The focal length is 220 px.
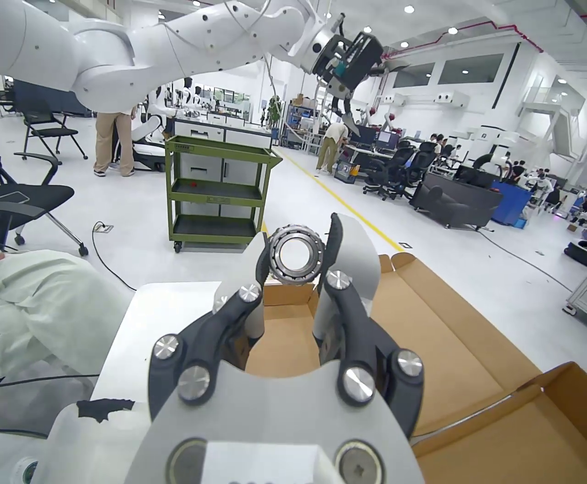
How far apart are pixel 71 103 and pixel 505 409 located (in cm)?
640.4

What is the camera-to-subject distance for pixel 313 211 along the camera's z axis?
2670 mm

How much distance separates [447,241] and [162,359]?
3.293 metres

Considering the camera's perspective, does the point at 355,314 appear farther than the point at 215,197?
No

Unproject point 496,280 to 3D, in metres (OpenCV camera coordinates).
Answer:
(2.078, 0.460, 2.054)

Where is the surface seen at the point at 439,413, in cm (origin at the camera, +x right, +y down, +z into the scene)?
(21.7, 25.7, 29.2)

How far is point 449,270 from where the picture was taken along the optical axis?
2057 millimetres

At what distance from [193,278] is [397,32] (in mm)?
6794

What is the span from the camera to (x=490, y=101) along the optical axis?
425.1cm

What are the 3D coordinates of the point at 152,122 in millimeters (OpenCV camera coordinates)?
(-1780, -1469, 2806)

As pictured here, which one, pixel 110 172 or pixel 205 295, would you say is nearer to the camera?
pixel 205 295

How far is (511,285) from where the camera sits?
6.606 ft

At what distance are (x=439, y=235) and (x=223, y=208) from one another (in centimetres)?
267.4

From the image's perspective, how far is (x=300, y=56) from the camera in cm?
37.1

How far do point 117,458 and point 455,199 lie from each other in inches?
149.47

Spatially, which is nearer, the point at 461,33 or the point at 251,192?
the point at 251,192

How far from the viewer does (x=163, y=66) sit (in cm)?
34.1

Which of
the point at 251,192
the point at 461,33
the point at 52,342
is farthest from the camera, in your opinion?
the point at 461,33

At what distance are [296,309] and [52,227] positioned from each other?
2025mm

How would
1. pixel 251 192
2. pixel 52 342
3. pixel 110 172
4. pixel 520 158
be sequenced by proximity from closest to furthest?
pixel 52 342
pixel 251 192
pixel 110 172
pixel 520 158

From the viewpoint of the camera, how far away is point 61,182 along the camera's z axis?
2.163 m

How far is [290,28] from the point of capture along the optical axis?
34.1cm

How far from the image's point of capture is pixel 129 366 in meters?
0.365
